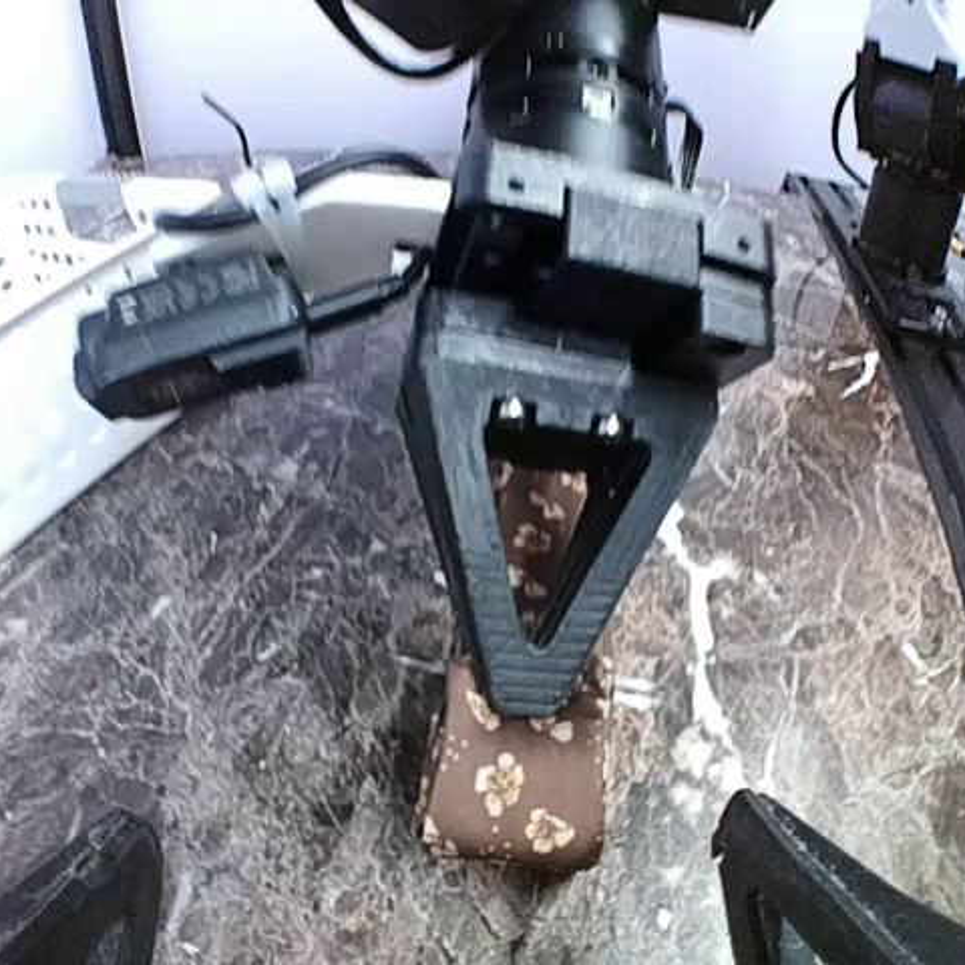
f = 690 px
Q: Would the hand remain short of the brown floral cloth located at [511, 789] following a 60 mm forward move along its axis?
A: No
